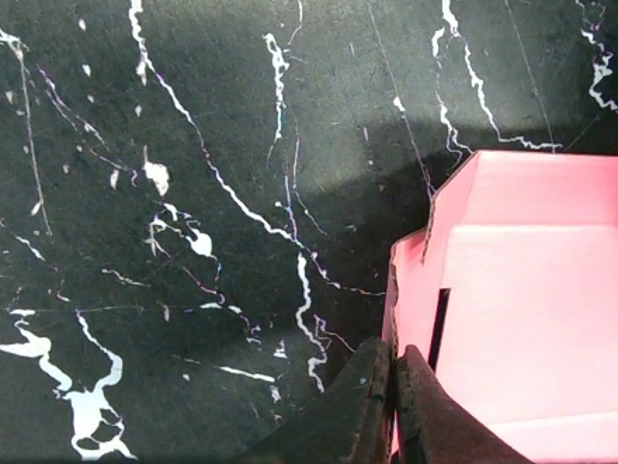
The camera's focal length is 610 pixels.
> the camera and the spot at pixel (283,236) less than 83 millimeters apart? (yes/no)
No.
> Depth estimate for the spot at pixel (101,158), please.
17.1 centimeters.
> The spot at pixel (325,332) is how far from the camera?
19.3 centimeters.
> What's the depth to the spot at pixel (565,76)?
17.7 centimeters.
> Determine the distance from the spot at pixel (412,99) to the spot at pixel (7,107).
10.4 centimeters.
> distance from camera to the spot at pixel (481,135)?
17.9 centimeters.
